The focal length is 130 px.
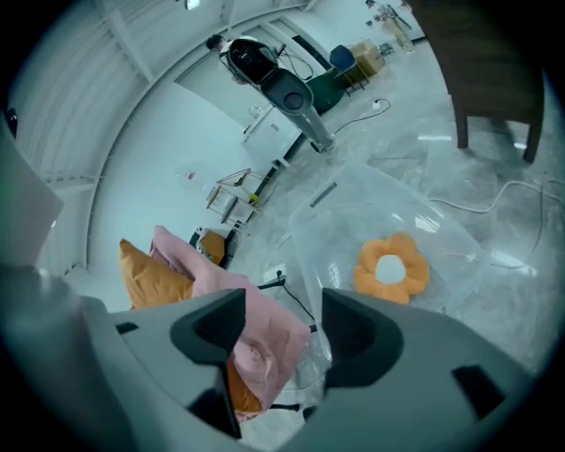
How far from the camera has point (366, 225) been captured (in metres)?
0.617

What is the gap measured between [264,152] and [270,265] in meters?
1.658

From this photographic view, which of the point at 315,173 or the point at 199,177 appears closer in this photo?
the point at 315,173

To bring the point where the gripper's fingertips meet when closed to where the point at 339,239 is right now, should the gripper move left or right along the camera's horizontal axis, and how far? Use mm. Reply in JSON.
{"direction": "right", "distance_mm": 323}

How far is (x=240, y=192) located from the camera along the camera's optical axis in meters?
2.033

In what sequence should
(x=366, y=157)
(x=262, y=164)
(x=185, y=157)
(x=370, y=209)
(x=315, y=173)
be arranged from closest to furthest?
1. (x=370, y=209)
2. (x=366, y=157)
3. (x=315, y=173)
4. (x=185, y=157)
5. (x=262, y=164)

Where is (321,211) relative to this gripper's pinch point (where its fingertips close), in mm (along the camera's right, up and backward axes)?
(216, 114, -585)

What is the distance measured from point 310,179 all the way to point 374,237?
0.897 metres

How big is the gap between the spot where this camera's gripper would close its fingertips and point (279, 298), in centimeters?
84.8

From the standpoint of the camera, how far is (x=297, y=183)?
1452 mm

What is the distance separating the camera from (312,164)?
1.381 metres

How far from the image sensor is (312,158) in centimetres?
147.7

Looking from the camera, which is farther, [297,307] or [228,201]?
[228,201]

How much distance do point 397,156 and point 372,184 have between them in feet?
1.489

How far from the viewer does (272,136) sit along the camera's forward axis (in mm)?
1696

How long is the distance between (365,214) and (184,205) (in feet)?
7.724

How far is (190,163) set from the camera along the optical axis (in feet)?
5.581

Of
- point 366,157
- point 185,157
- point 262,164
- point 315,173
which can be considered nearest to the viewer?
point 366,157

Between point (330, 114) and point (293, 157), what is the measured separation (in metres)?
1.008

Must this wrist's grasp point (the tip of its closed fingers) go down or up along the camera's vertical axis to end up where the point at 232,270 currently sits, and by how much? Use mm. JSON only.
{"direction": "down", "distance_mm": 585}

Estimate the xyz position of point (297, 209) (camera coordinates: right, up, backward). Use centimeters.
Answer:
(7.9, 6.9, -67.8)

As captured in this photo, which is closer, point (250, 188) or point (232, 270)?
point (232, 270)

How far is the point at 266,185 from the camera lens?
7.478ft

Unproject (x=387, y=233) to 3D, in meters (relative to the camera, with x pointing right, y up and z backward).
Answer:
(0.485, -0.049, -0.516)

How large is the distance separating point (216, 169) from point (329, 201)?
1.943 meters

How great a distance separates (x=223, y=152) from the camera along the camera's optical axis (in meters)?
1.871

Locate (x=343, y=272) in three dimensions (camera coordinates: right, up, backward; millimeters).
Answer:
(301, -244, -595)
